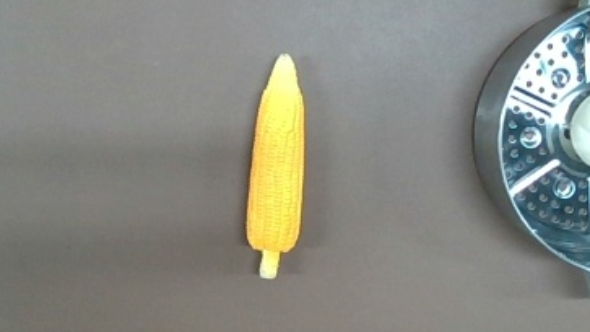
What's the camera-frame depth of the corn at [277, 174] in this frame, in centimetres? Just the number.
56.7
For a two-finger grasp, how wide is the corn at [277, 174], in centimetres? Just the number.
4.6
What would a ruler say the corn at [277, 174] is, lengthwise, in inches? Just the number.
8.3
